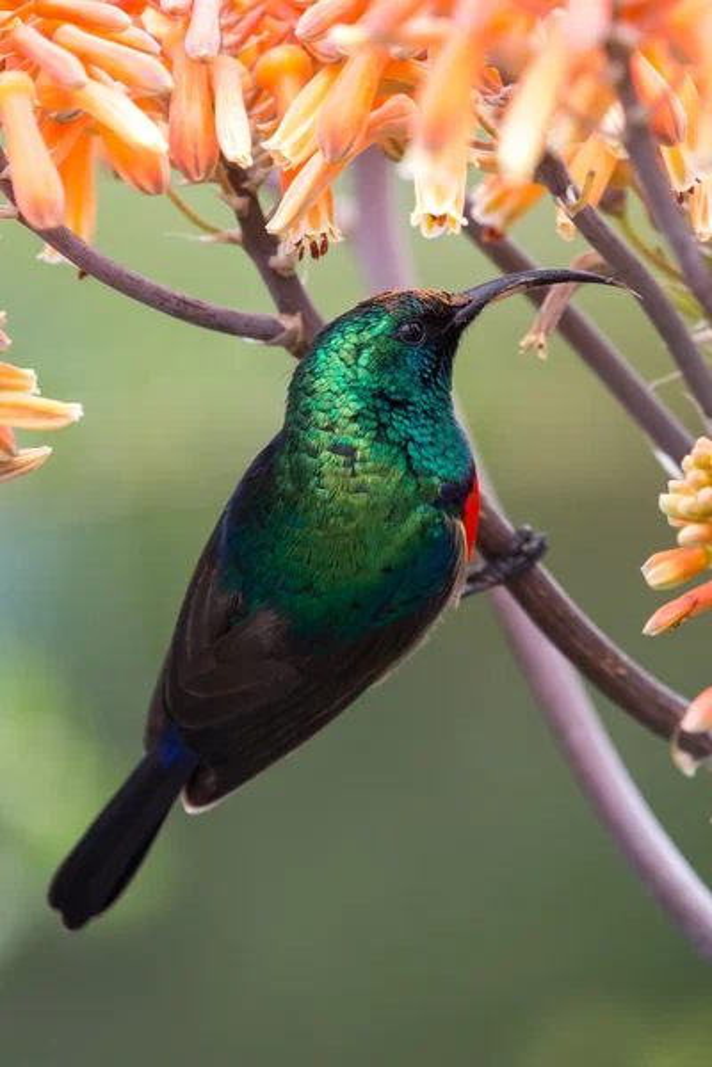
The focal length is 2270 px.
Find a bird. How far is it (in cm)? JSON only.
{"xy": [315, 569], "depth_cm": 36.6}
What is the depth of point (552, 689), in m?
0.343
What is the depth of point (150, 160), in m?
0.276
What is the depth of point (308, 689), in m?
0.361
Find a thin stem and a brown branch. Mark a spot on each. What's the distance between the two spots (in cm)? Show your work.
Thin stem: pixel (595, 351), depth ≈ 31.7 cm
Brown branch: pixel (561, 610), depth ≈ 30.1 cm
Gap in the image plane ≈ 3.6 cm
Depth gap = 31.7 - 30.1 = 1.6 cm
Total distance = sqrt(gap in the image plane^2 + depth gap^2) = sqrt(3.6^2 + 1.6^2) = 3.9 cm
